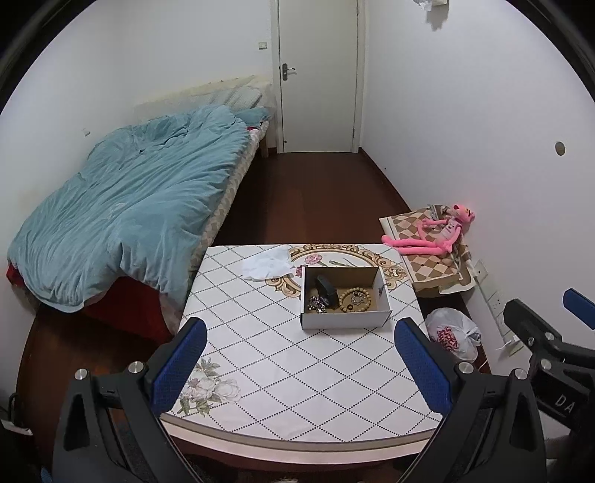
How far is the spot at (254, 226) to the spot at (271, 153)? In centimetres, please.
134.2

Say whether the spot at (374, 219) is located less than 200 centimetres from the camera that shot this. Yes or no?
Yes

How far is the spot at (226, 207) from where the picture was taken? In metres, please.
0.865

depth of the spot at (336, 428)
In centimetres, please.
30.9

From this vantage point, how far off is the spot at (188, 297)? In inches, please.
20.7

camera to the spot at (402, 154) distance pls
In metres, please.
1.442

